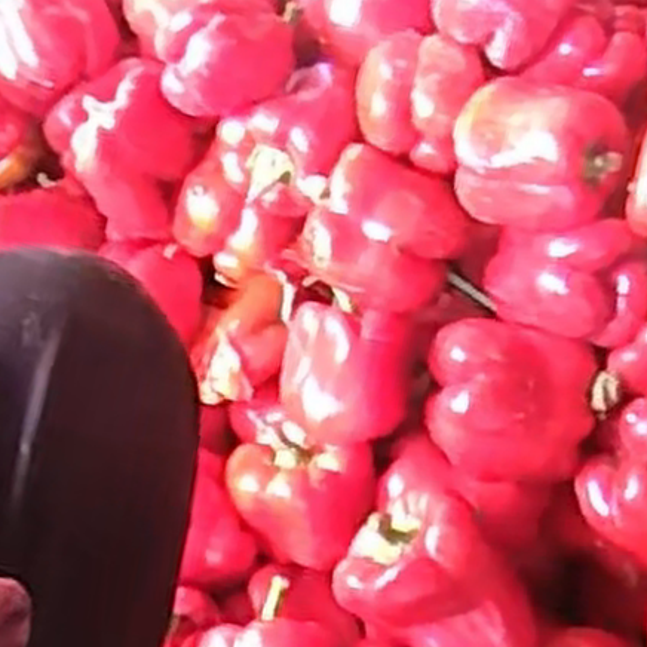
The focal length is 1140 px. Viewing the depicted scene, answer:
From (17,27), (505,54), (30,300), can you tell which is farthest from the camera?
(17,27)

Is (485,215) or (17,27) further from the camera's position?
(17,27)

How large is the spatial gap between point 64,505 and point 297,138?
37.0 centimetres

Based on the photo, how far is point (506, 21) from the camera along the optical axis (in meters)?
0.718

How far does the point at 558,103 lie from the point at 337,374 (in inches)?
8.66

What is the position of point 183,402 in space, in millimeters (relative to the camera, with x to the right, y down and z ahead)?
(-53, 30, 432)

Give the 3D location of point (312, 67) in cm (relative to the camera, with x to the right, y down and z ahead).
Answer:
(-0.8, -17.9, 79.3)

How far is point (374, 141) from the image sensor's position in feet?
2.432

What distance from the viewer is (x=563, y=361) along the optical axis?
70.1 centimetres

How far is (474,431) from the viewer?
70.0 cm

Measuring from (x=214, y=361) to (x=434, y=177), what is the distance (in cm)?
20.3

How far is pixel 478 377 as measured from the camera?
2.262 ft

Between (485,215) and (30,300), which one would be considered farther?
(485,215)

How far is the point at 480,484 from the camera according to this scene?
73.2 cm

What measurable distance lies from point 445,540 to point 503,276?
17.7 centimetres

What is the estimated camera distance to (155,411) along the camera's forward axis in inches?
16.92

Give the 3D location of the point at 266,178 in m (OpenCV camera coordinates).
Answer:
(-0.039, -0.098, 0.774)

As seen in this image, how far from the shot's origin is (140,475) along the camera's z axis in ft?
1.422

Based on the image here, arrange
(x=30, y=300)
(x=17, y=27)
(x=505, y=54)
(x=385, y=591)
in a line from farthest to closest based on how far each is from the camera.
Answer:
(x=17, y=27) → (x=505, y=54) → (x=385, y=591) → (x=30, y=300)

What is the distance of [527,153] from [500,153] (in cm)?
1.7

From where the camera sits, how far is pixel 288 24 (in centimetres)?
78.3

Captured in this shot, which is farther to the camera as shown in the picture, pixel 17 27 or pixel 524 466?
pixel 17 27

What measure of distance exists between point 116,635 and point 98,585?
0.020 m
